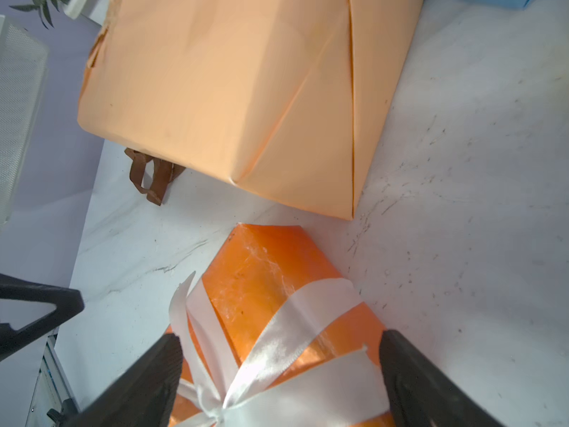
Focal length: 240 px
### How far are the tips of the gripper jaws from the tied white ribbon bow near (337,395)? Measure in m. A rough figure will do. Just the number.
0.03

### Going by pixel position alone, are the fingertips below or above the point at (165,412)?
above

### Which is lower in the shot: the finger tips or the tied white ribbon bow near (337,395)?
the tied white ribbon bow near (337,395)

